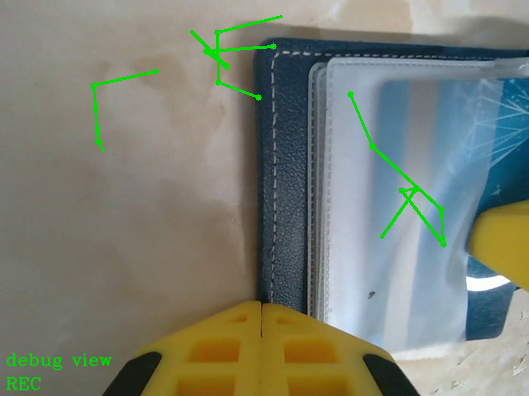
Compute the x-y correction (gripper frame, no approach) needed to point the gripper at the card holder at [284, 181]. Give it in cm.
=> right by 0.6, then up by 4.0
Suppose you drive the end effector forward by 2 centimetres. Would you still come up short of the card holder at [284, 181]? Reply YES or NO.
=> NO
